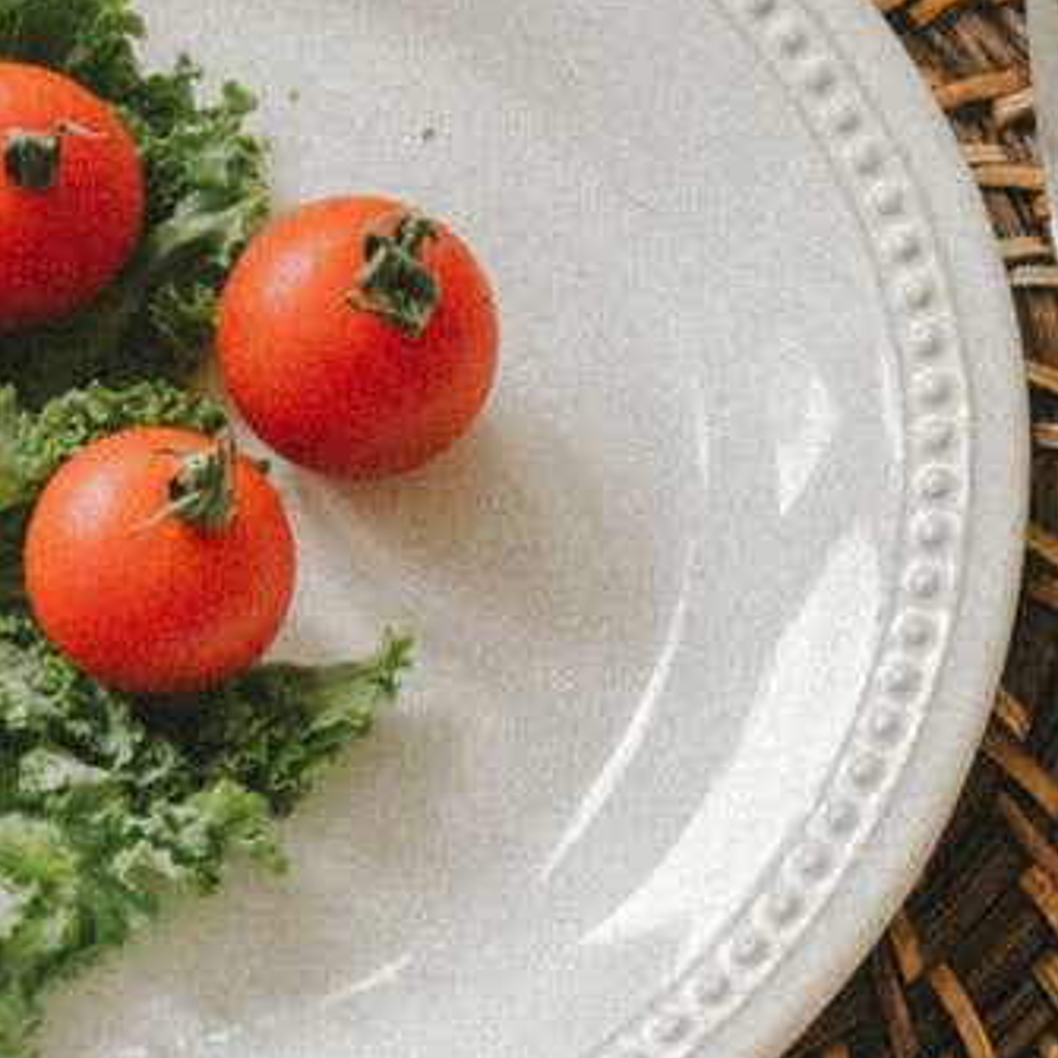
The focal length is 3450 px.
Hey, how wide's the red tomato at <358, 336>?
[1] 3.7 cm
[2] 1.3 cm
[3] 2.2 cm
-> 1
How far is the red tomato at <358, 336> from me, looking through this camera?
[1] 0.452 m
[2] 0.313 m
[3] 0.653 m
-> 1
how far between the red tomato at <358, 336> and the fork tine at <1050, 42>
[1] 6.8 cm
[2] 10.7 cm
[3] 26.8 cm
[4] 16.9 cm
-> 2
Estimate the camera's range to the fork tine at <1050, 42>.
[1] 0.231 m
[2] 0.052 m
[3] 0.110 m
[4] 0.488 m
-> 4
